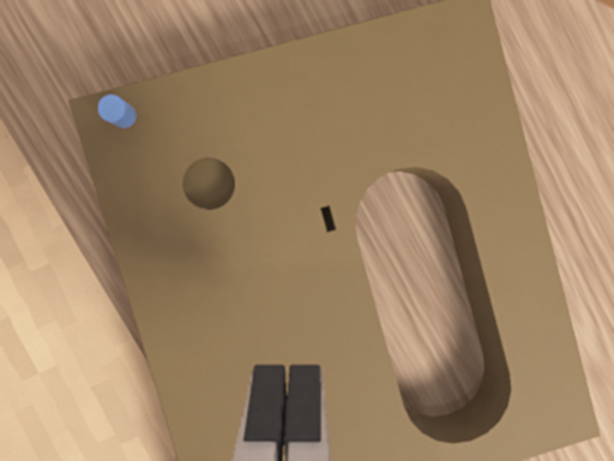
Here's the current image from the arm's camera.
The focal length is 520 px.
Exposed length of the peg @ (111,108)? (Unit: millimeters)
15 mm.
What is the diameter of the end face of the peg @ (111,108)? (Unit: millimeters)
10 mm.
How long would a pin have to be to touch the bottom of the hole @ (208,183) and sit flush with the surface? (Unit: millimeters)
10 mm.
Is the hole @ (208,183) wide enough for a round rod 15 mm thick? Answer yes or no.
Yes.
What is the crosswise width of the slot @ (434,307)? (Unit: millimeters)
48 mm.
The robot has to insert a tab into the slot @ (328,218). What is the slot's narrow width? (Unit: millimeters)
4 mm.
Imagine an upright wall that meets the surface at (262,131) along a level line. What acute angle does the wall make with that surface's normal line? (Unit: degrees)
0 degrees.
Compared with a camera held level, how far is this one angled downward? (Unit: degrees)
86 degrees.
